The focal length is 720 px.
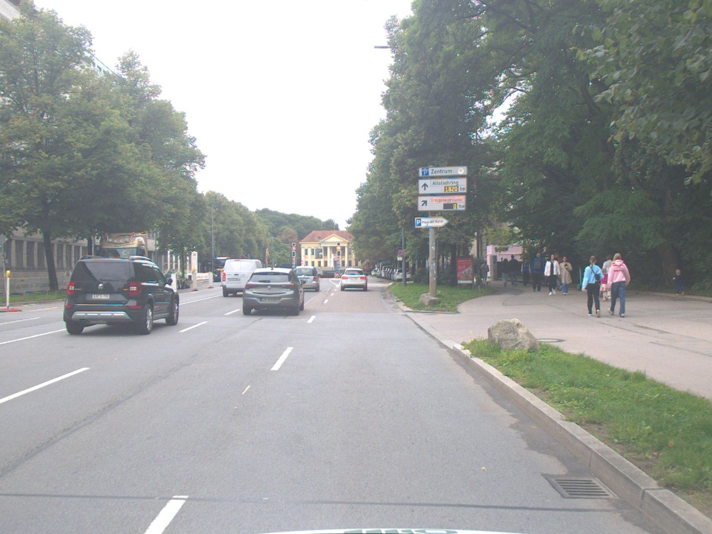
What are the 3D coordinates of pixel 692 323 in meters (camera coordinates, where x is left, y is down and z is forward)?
(-8.35, 1.34, 17.78)

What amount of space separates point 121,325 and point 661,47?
12548 mm

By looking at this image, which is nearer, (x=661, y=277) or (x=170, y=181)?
(x=661, y=277)

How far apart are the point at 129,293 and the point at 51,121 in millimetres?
29981

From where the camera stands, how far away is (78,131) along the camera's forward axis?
41.6 meters

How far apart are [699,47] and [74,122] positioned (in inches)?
1830

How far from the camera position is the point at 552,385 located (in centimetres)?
836

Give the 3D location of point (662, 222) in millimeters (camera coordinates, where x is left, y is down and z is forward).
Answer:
(-12398, -1714, 28910)

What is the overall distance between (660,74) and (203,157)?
64143mm

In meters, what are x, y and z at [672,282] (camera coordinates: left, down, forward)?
(-13.49, 0.62, 30.52)

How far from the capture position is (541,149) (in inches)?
1174

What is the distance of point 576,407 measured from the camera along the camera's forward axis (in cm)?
716

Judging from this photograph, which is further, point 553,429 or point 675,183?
point 675,183

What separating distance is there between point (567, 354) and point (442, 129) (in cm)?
2659

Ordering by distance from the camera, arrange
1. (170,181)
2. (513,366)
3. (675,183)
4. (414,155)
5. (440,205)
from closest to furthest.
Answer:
1. (513,366)
2. (440,205)
3. (675,183)
4. (414,155)
5. (170,181)

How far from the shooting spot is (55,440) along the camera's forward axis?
21.0 feet

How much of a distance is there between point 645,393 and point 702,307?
17.3 m

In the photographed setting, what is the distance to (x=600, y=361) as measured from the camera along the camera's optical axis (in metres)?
10.2

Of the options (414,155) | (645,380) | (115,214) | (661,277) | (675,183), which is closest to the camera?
(645,380)

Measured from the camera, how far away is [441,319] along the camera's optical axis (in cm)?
2156

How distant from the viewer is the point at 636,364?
10604 mm

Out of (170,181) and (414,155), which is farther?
(170,181)

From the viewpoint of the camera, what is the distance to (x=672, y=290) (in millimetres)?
30074
